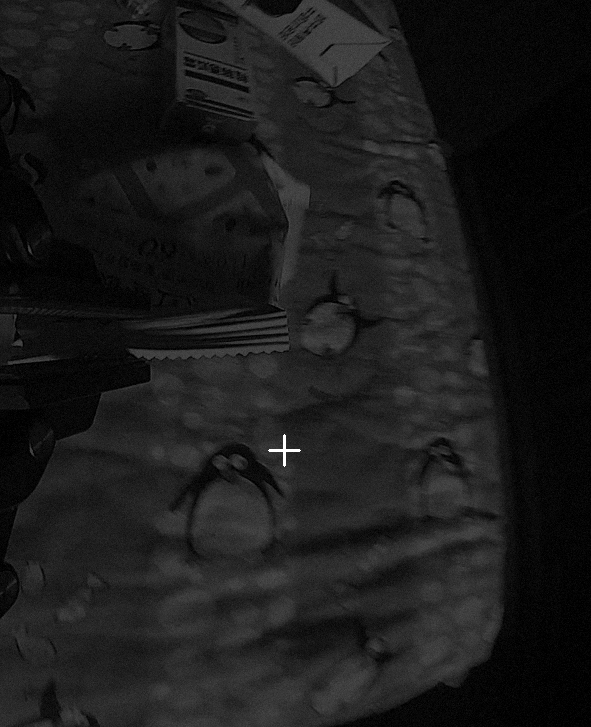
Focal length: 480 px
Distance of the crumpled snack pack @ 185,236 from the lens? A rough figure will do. 0.16 m
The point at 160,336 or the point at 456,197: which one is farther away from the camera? The point at 456,197
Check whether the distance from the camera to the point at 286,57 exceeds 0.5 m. No
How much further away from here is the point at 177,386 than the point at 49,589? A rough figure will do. 0.06 m
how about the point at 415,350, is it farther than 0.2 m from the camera Yes
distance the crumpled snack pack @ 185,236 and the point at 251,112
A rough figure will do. 0.13 m
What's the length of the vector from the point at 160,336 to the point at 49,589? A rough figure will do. 0.11 m
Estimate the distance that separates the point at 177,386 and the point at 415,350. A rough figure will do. 0.15 m
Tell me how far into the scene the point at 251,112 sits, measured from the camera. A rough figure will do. 0.24 m
